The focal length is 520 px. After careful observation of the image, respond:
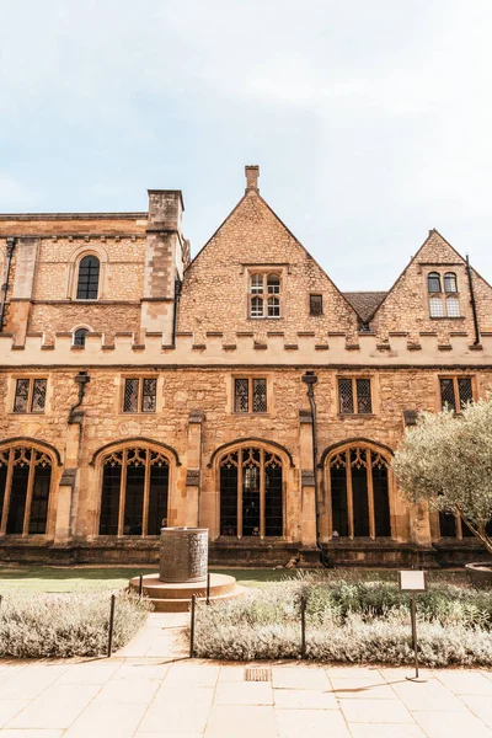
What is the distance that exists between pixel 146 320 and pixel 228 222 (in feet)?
18.4

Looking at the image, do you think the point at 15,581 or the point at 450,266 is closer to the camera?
the point at 15,581

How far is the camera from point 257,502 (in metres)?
15.9

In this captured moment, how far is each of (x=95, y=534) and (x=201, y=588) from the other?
6967mm

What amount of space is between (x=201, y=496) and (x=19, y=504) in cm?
572

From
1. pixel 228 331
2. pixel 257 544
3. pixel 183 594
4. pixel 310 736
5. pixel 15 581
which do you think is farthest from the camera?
pixel 228 331

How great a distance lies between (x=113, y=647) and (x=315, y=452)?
9.84 metres

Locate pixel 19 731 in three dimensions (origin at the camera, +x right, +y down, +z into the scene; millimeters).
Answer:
(-2009, 3206, 4574)

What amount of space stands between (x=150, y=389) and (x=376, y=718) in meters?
13.1

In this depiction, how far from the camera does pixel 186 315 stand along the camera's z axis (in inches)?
824

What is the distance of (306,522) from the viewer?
15.0 meters

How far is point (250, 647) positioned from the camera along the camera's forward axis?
22.1ft

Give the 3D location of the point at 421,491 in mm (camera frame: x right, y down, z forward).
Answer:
(3985, 2783, 11750)

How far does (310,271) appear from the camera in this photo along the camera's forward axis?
21.4 m

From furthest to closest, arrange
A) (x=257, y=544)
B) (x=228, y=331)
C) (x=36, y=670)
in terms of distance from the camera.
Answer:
(x=228, y=331), (x=257, y=544), (x=36, y=670)

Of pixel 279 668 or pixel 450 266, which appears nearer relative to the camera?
pixel 279 668

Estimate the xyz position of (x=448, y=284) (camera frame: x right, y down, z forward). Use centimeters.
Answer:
(853, -355, 2178)

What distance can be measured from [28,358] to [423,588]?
14478 mm

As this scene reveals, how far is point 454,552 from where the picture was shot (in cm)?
1511

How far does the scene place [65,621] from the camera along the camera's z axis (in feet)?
23.5

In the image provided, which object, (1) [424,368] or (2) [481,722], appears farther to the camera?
(1) [424,368]

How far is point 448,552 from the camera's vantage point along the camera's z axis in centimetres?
1513

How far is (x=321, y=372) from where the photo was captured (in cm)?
1683
